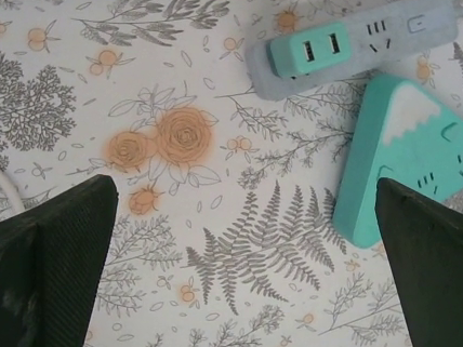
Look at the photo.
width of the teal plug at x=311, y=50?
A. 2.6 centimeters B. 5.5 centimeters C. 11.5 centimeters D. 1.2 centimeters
A. 2.6 centimeters
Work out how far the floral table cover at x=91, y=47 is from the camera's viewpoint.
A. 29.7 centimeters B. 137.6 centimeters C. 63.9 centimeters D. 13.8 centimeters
A. 29.7 centimeters
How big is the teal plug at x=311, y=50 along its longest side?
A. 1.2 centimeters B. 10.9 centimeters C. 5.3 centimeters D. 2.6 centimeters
C. 5.3 centimeters
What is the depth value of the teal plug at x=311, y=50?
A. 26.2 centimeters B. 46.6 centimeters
A. 26.2 centimeters
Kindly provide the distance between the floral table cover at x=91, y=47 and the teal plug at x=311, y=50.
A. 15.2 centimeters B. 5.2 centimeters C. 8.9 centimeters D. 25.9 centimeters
A. 15.2 centimeters
